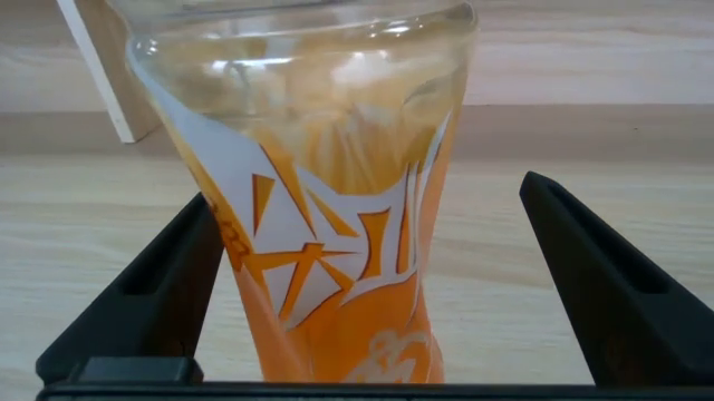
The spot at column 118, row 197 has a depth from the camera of 33.1 centimetres.
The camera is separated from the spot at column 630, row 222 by 25.5 centimetres.
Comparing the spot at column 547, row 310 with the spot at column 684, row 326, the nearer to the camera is the spot at column 684, row 326.
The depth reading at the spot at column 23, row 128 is 50.6 centimetres.
